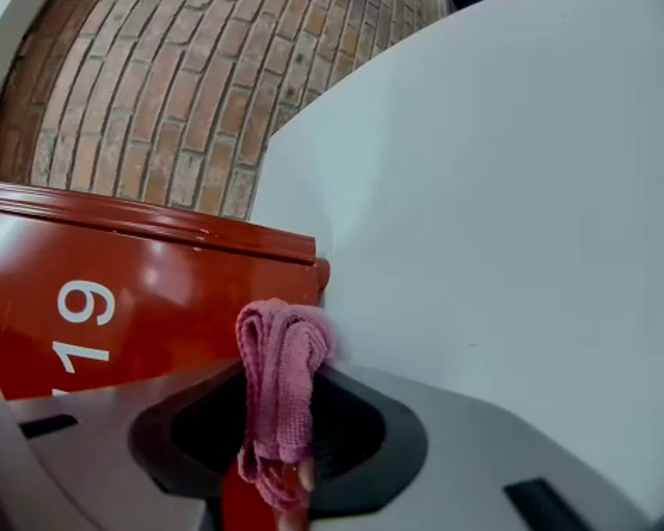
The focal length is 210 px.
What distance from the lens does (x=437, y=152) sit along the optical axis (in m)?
0.12

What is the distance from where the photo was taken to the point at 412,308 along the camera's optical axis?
0.12m

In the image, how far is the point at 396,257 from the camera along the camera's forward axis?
13.6 cm

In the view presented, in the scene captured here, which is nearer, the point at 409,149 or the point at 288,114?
the point at 409,149

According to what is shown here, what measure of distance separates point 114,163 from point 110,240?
0.40m

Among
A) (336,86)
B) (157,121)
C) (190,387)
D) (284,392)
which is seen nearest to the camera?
(190,387)

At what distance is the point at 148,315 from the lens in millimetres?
88

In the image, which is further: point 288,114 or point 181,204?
point 288,114

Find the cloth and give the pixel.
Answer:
[281,375]

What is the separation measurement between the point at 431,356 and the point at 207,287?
13.2 cm

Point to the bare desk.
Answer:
[511,191]

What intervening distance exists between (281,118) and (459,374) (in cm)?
54.7

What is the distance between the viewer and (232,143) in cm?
38.3

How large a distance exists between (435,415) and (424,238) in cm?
9.2

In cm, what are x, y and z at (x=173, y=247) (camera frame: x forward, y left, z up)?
(10.3, 9.3, 0.9)

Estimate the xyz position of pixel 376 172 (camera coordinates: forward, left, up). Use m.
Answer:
(0.155, -0.036, 0.070)

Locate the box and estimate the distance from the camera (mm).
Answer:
(91,291), 69 mm

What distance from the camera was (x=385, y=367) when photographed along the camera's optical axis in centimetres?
13.1

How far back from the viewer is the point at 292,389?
80mm

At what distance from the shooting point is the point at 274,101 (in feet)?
1.32
